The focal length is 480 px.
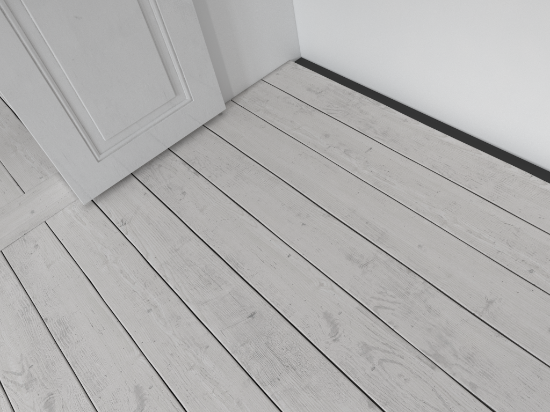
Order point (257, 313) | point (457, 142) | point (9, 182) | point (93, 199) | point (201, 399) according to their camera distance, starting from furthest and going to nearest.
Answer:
point (9, 182) > point (93, 199) > point (457, 142) > point (257, 313) > point (201, 399)

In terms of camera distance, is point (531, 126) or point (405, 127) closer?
point (531, 126)

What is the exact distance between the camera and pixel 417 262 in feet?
4.45

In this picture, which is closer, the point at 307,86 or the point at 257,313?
the point at 257,313

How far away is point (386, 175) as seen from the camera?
159cm

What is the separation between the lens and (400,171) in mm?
1588

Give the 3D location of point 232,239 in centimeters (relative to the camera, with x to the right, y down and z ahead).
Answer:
(-14, 11, 153)

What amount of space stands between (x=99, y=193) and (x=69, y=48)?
0.53m

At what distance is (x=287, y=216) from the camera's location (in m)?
1.55

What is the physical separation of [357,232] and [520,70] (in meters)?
0.66

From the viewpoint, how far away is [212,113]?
6.23 feet

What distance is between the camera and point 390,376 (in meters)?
1.17

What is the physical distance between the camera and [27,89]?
1387mm

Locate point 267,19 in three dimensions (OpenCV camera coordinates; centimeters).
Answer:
(-3, -75, 193)

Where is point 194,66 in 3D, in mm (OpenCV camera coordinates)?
(-292, -501, 1733)

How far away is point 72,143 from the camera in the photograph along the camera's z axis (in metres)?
1.56

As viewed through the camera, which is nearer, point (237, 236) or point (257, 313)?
point (257, 313)

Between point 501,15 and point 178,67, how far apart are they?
104 cm

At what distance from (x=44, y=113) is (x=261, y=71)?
93 cm

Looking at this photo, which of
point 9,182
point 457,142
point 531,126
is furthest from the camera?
point 9,182

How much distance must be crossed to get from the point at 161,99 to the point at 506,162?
3.91 ft

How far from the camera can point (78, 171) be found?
163 centimetres

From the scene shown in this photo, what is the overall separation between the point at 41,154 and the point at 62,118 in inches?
23.2
